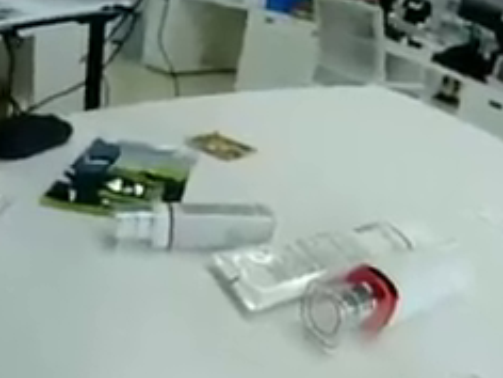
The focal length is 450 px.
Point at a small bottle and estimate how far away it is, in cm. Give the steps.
Location: (163, 227)
Edges: (114, 226), (273, 226)
Size in the image = 273 - 114 = 159 px
True size: about 12.2 cm
Depth = focal length * true size / size in the image = 450 * 12.2 / 159 = 34.5 cm
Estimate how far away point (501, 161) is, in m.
0.749
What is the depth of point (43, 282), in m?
0.282
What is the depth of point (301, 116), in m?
0.678
